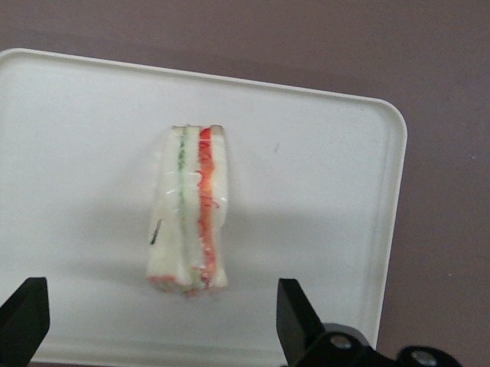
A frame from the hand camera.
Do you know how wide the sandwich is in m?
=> approximately 0.059 metres
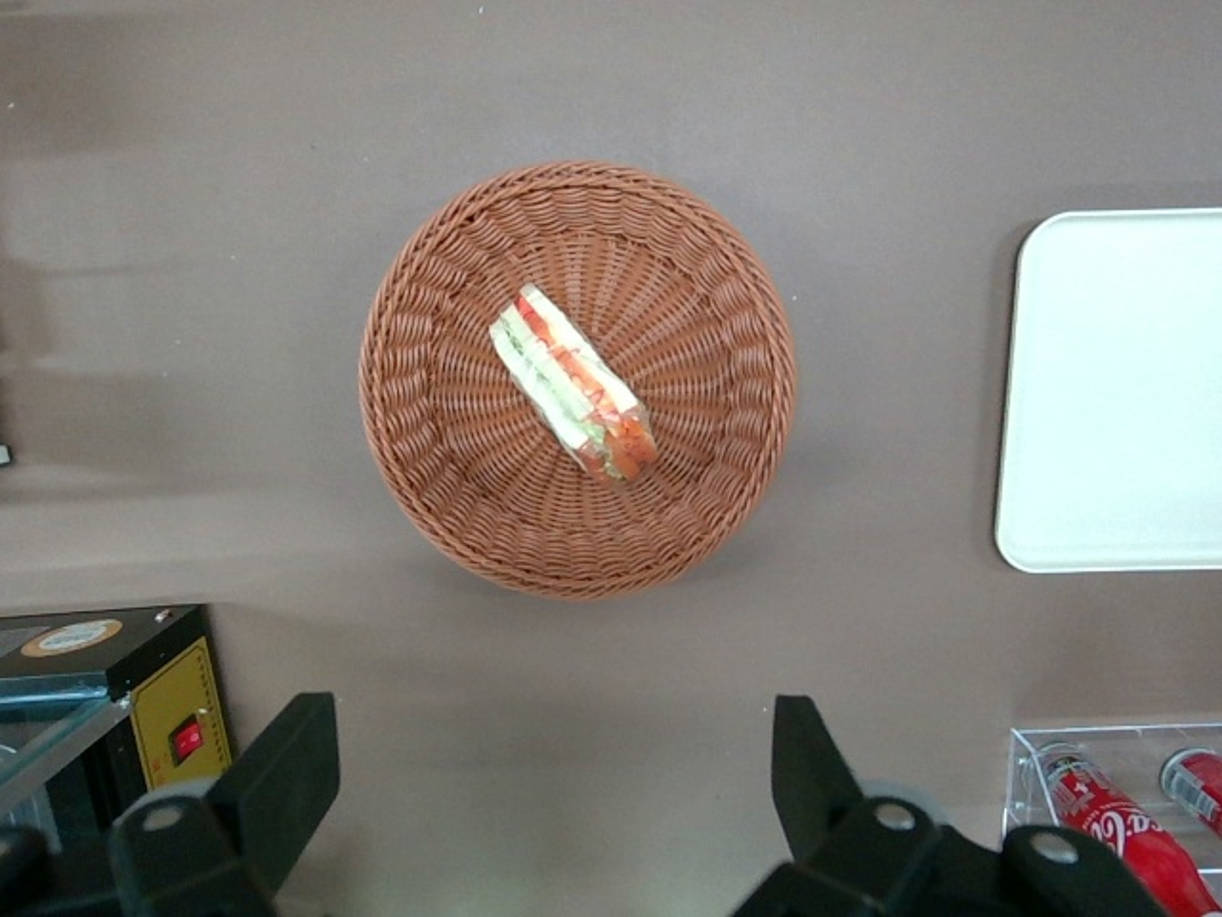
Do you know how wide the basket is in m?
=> approximately 0.292 metres
